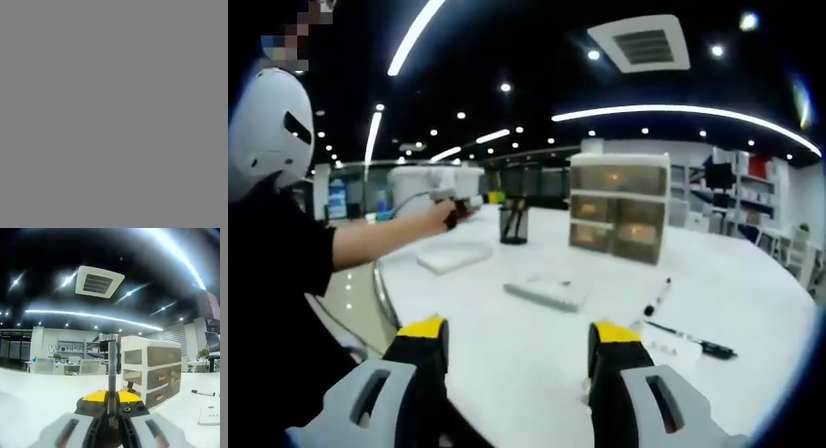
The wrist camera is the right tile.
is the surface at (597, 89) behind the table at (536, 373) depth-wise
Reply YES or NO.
YES.

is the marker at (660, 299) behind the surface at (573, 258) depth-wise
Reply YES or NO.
NO.

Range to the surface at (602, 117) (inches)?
It's 154.7 in away.

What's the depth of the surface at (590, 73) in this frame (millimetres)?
That's 2221 mm.

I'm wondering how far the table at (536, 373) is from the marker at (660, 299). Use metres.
I'd say 0.215 m.

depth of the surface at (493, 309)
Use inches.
Looks like 9.1 in.

